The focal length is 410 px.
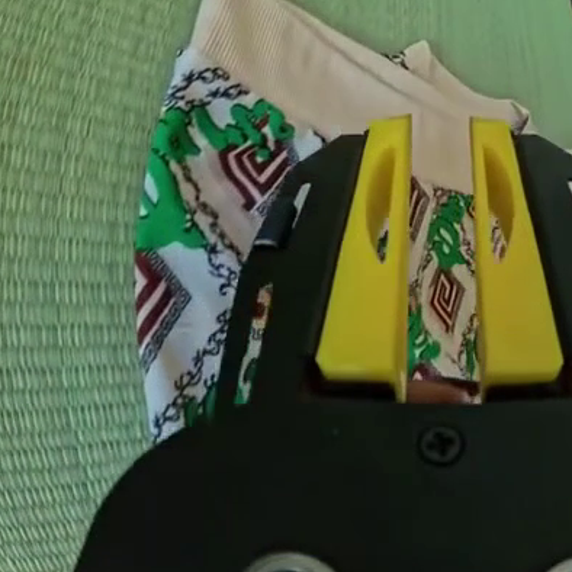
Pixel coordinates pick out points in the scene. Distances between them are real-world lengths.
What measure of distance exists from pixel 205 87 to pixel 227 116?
0.072 ft

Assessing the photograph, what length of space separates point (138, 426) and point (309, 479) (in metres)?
0.202

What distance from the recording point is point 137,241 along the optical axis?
0.742 feet

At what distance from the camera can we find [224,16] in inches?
8.89

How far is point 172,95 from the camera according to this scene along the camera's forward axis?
221 millimetres

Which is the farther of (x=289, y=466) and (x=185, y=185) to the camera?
(x=185, y=185)

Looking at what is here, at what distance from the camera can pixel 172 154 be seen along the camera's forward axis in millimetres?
225

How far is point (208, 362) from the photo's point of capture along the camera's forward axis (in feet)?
0.794

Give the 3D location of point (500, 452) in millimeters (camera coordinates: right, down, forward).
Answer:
(27, 25, 52)

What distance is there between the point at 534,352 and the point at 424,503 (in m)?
0.032

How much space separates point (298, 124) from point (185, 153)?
0.085 meters

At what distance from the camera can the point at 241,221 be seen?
9.89 inches

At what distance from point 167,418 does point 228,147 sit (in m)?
0.157

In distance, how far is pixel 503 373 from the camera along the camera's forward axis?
0.210 feet

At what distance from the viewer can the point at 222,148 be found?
24.1 cm

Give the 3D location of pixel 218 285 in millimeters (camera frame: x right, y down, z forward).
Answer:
(-39, 1, 246)

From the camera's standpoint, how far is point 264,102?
252 millimetres

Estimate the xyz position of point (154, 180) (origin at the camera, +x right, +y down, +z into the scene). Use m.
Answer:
(-0.073, -0.051, 0.223)

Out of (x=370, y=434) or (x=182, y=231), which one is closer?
(x=370, y=434)

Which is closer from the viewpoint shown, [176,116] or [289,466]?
[289,466]

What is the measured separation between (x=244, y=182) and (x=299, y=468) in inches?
8.31
